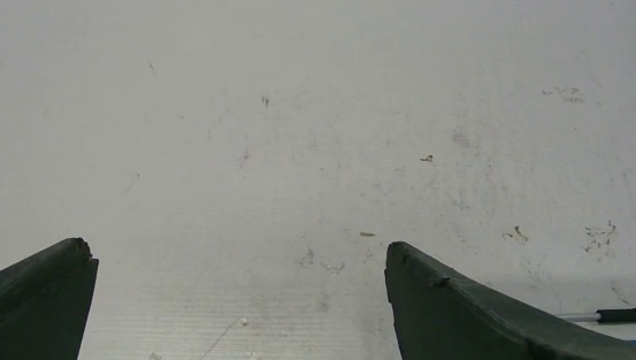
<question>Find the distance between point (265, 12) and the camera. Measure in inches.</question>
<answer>20.2 inches</answer>
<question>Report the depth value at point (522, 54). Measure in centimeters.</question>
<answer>51.9 centimeters</answer>
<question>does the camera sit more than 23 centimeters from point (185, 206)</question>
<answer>yes</answer>
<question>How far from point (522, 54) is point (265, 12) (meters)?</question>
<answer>0.259 meters</answer>
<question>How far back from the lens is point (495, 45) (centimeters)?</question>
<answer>52.1 centimeters</answer>
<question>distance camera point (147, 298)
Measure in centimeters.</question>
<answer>37.6 centimeters</answer>
